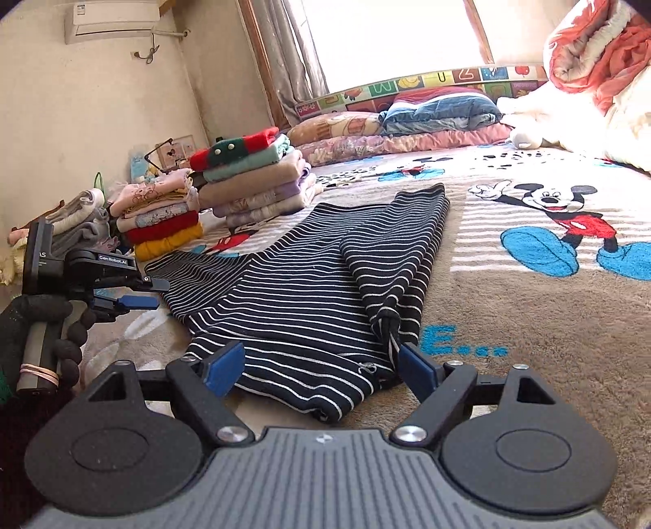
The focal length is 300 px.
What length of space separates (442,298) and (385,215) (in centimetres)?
20.6

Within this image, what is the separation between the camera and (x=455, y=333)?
19.8cm

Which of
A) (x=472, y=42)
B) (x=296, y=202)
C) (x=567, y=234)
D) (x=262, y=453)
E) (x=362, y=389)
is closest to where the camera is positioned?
(x=262, y=453)

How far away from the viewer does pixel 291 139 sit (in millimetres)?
1583

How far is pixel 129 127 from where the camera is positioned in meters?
1.663

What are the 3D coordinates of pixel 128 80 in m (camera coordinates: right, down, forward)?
(-1.447, -1.451, 1.578)

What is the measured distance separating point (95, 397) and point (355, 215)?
0.466 m

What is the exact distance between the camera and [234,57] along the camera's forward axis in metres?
1.856

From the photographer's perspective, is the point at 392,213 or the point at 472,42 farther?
the point at 472,42

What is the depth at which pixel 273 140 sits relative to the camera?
65.0cm

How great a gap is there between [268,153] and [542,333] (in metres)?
0.598

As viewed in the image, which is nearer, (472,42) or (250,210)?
(250,210)

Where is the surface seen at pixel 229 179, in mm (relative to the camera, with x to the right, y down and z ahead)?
(-209, -215, 642)

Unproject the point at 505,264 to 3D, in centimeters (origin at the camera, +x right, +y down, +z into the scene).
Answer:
(17.6, -0.9, 25.2)

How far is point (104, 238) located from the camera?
63.1cm

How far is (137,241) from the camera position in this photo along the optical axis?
66.6cm

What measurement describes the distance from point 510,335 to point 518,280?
0.073 m

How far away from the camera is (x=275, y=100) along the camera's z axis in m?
1.869

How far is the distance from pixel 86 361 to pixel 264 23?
2197 millimetres

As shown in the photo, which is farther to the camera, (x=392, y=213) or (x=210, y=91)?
(x=210, y=91)

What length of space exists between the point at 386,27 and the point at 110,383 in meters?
2.048

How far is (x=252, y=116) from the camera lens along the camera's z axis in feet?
6.780

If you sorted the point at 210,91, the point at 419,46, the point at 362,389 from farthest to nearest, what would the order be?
the point at 210,91 → the point at 419,46 → the point at 362,389
